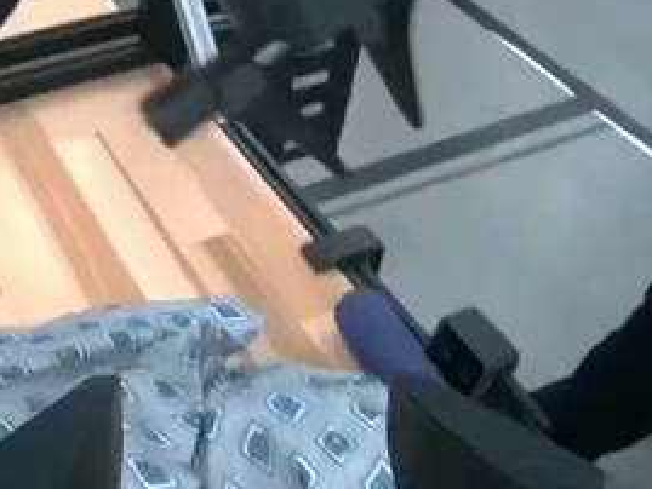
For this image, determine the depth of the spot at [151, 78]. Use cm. 73.8 centimeters
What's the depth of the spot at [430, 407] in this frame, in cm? 9.6 centimeters
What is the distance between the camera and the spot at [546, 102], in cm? 217.9 centimeters
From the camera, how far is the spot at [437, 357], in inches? 20.4 inches
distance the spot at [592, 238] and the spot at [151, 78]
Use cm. 132.3 centimeters
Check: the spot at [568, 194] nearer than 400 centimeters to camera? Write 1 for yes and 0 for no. 1
